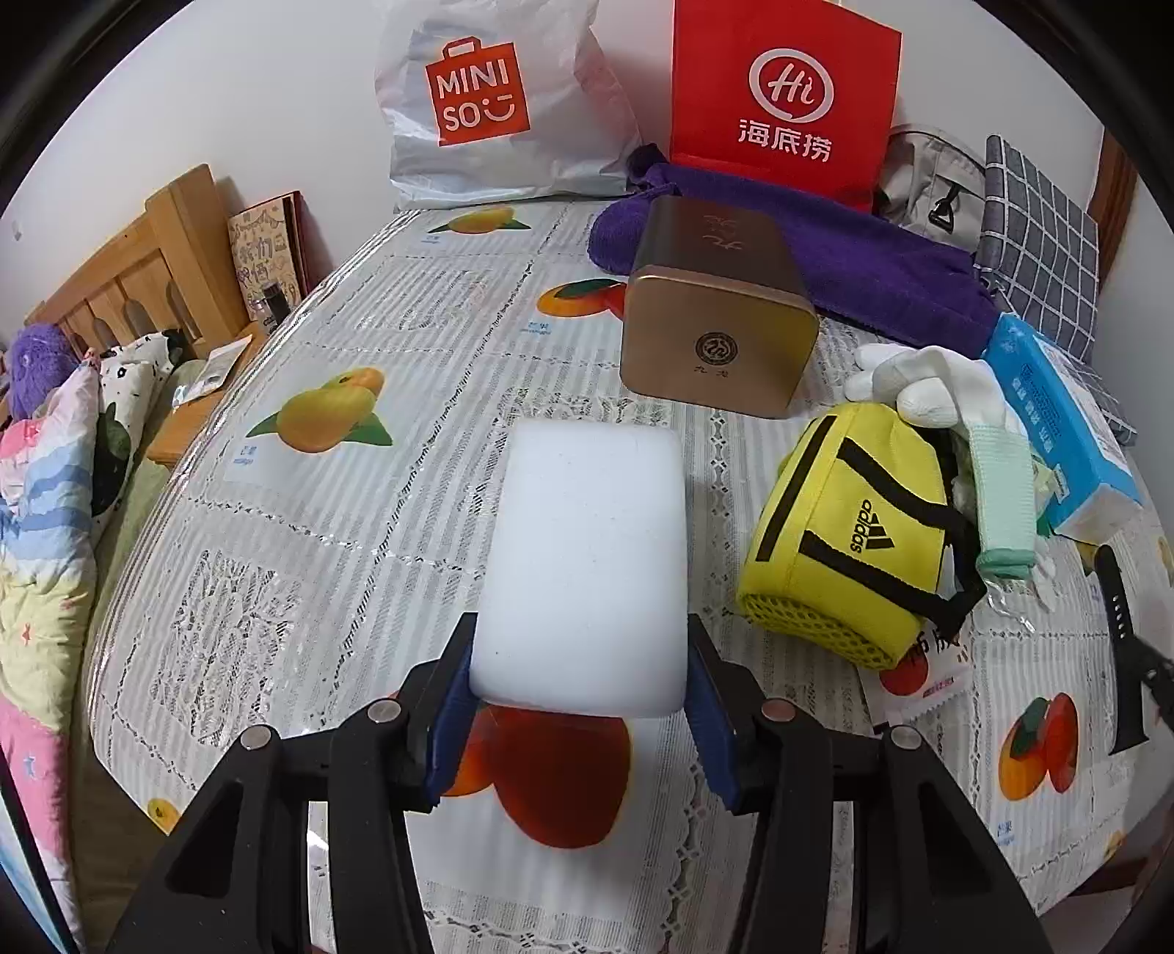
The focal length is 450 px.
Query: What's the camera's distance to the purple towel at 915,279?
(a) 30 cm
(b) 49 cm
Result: (a) 30 cm
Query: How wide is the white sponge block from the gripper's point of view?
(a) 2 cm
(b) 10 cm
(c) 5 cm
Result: (c) 5 cm
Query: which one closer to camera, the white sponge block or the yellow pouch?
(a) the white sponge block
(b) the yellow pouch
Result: (a) the white sponge block
